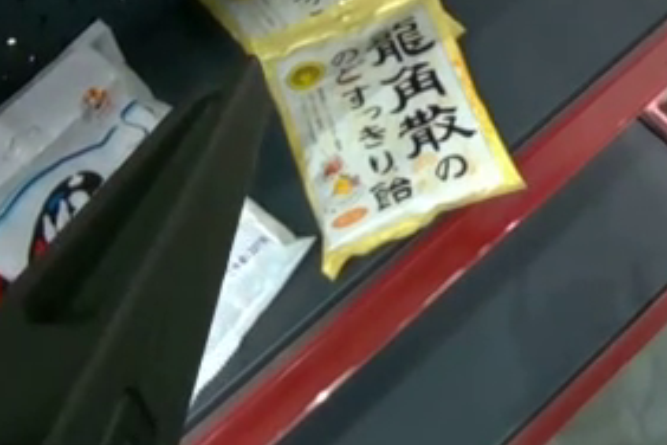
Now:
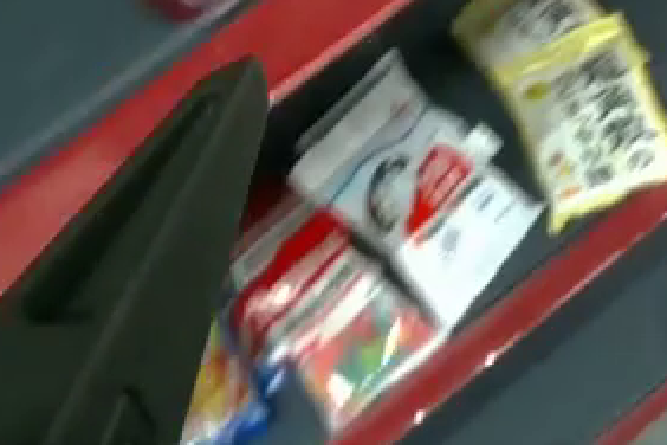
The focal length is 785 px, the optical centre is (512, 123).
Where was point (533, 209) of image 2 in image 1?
[294, 246]
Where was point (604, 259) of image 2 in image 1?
[403, 313]
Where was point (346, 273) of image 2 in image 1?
out of view
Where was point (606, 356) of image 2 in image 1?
[426, 421]
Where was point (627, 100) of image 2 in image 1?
[434, 85]
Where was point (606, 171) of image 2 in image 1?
[403, 186]
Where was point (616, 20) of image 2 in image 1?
out of view
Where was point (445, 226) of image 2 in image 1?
hidden
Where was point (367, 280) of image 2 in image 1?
hidden
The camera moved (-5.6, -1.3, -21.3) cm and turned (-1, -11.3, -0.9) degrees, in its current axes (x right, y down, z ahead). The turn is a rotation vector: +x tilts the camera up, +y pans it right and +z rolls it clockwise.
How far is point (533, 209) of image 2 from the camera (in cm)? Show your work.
Match in image 1: (294, 246)
Lens distortion: small
Corrected for the turn = (294, 246) rotated by (1, 11.3, 0.9) degrees = (453, 226)
Shift in x = 453 - 533 = -80 px
Pixels from centre = 453 - 512 = -59 px
Depth = (focal length * move right - pixels from centre * move ahead) / shift = (785 * (-5.6) - (-59) * (-21.3)) / (-80) = (-4396 - 1256.7) / (-80) = -5652.7 / (-80) = 70.7 cm
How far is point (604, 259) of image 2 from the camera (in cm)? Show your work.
Match in image 1: (403, 313)
Lens distortion: small
Corrected for the turn = (403, 313) rotated by (1, 11.3, 0.9) degrees = (556, 297)
Shift in x = 556 - 604 = -48 px
Pixels from centre = 556 - 512 = 44 px
Depth = (focal length * move right - pixels from centre * move ahead) / shift = (785 * (-5.6) - 44 * (-21.3)) / (-48) = (-4396 - (-937.2)) / (-48) = -3458.8 / (-48) = 72.1 cm
